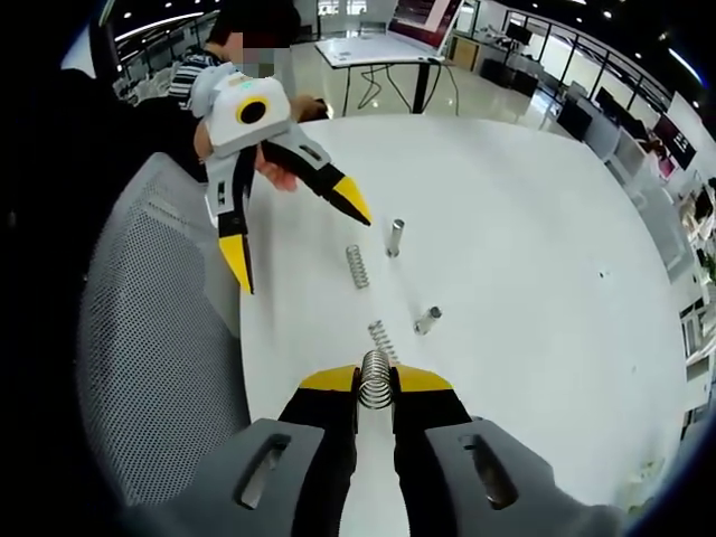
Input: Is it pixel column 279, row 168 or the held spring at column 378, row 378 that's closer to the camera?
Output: held spring at column 378, row 378
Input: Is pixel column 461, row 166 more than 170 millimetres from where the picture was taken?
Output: Yes.
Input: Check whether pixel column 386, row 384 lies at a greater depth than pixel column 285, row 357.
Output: No.
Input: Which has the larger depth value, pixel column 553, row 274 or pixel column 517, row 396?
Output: pixel column 553, row 274
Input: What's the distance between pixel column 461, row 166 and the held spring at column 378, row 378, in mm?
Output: 397
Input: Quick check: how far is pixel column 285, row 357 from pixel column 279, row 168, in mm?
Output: 198
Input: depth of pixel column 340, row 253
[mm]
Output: 289
